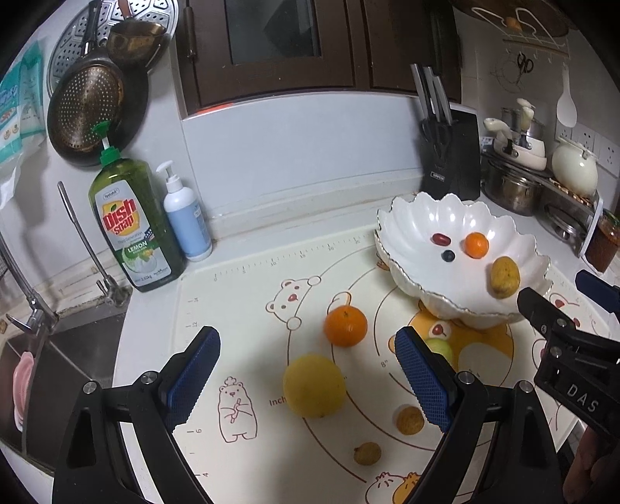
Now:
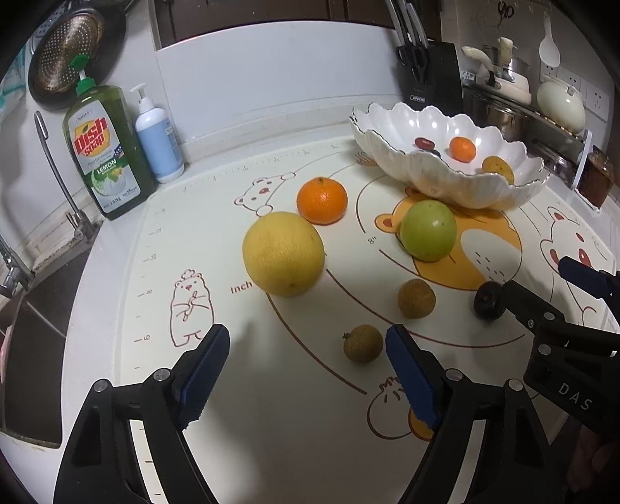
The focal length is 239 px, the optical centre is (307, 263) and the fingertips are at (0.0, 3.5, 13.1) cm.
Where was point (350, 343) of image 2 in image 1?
[358, 455]
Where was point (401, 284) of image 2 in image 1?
[402, 405]
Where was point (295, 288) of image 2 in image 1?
[324, 416]
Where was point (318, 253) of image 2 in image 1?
[341, 392]
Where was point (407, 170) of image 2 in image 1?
[419, 296]
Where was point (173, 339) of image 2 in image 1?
[224, 436]
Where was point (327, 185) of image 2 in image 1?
[351, 317]
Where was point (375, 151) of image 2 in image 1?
[394, 272]
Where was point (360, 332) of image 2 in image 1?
[366, 450]
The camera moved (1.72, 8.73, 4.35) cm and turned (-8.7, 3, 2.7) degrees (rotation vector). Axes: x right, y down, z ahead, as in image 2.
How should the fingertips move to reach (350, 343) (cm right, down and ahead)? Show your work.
In image 1: (358, 455)
Lens distortion: too large to triangulate
Depth by eye ≈ 12.6 cm
Right of the camera ≈ 2.4 cm
Down from the camera ≈ 4.4 cm
From the fingertips = (right, down, depth) − fingertips = (2.4, 4.4, 12.6) − (0.0, 3.5, 13.1) = (2.4, 0.9, -0.5) cm
Would the fingertips close on that exact spot? maybe
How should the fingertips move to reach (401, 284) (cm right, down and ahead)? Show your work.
In image 1: (402, 405)
Lens distortion: too large to triangulate
Depth by eye ≈ 16.9 cm
Right of the camera ≈ 7.1 cm
Down from the camera ≈ 1.6 cm
From the fingertips = (right, down, depth) − fingertips = (7.1, 1.6, 16.9) − (0.0, 3.5, 13.1) = (7.1, -1.9, 3.8) cm
Would the fingertips close on that exact spot? no
